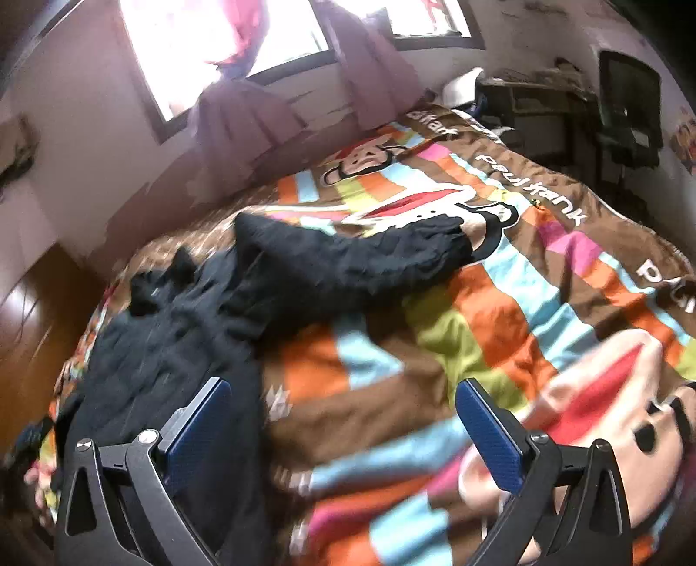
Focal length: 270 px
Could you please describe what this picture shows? A gripper is held over a bed with a colourful striped cover printed with cartoon monkey faces, on which a black garment is spread out, with curtained windows and an office chair in the background.
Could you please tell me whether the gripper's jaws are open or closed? They are open.
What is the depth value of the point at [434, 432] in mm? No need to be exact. 236
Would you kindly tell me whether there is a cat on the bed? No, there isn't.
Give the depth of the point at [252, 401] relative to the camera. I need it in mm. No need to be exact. 269
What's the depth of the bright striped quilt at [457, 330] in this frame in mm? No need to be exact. 354
